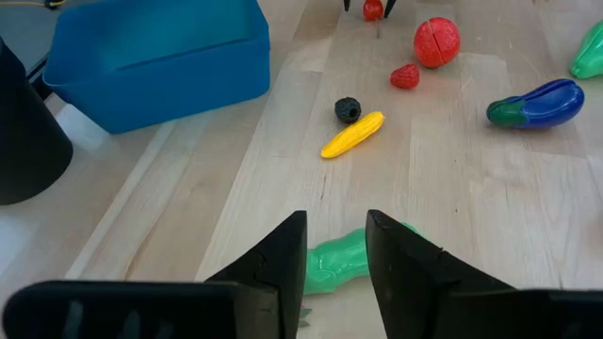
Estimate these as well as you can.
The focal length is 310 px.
What's the depth to the point at (290, 248)?
A) 7.6 cm
B) 16.2 cm
A)

What's the camera depth reading for the green cucumber at (341, 264)?
A) 18.5 cm
B) 9.4 cm
A)

in the picture how much farther away the point at (300, 40) is than the point at (24, 194)
A) 17.4 cm
B) 10.9 cm
B)

